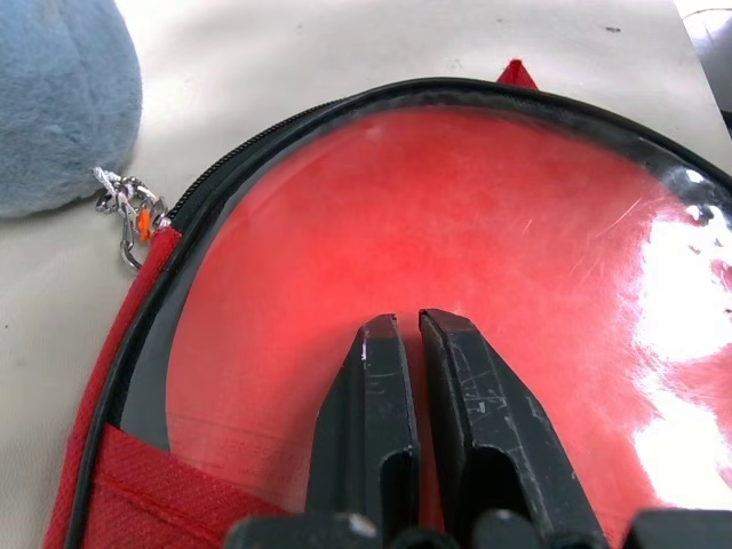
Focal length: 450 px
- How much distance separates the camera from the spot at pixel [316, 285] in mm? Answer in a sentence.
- It's 112 mm away.
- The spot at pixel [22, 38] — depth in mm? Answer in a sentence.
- The camera is 100 mm from the spot at pixel [22, 38].
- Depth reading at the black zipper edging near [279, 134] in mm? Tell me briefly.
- Around 132 mm.
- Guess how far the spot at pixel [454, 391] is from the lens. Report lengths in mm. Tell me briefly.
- Roughly 69 mm.
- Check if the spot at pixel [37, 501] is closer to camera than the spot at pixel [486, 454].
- no
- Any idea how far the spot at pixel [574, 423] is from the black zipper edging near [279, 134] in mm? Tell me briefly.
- Estimated: 109 mm.
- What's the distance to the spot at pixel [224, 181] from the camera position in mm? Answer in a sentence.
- I'd estimate 121 mm.
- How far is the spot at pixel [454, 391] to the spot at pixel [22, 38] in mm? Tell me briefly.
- Estimated: 120 mm.
